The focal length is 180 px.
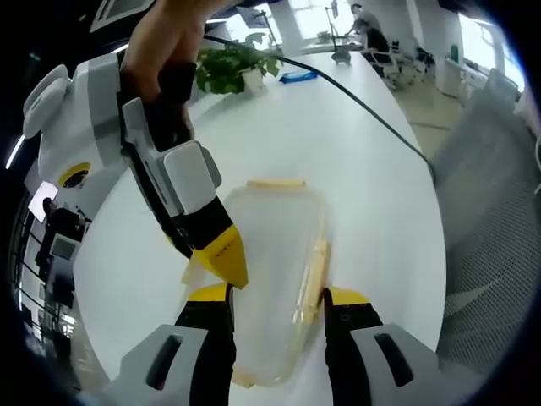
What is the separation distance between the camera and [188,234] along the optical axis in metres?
0.079

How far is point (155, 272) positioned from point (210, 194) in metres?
0.276

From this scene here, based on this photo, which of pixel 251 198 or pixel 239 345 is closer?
pixel 239 345

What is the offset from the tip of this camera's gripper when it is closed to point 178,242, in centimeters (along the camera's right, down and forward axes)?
(-8.4, -1.6, 1.6)

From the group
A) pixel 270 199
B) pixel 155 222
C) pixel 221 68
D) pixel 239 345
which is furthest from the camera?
pixel 221 68

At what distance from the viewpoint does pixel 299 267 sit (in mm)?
192

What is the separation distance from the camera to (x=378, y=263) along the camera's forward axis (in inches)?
6.50

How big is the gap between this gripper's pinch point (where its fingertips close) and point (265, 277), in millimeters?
81

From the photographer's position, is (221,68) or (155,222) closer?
(155,222)

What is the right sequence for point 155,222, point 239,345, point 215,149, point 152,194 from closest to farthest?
point 152,194 → point 239,345 → point 155,222 → point 215,149

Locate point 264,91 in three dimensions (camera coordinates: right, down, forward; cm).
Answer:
(-4.8, -46.3, 64.3)

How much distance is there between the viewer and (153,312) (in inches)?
7.67

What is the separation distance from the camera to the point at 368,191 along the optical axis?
22.5 centimetres

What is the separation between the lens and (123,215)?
416 millimetres

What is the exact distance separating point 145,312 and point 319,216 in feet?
1.048

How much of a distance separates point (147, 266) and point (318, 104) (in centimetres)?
56.1

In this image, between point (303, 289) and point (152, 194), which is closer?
point (152, 194)

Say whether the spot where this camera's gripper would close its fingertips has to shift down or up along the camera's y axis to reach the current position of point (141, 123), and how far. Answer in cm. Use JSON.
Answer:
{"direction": "up", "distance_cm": 8.7}

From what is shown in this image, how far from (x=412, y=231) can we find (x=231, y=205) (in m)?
0.268

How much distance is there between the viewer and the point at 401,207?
7.61 inches

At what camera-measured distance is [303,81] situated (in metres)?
0.630

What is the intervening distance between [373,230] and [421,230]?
0.223 feet

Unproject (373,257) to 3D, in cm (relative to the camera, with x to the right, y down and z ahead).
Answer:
(10.8, 6.0, 17.1)

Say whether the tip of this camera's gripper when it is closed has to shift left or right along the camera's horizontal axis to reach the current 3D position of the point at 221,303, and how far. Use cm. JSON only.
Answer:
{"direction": "left", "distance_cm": 2.7}

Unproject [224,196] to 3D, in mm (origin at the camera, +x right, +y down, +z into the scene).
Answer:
(-90, -11, 305)

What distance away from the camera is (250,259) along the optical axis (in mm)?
217
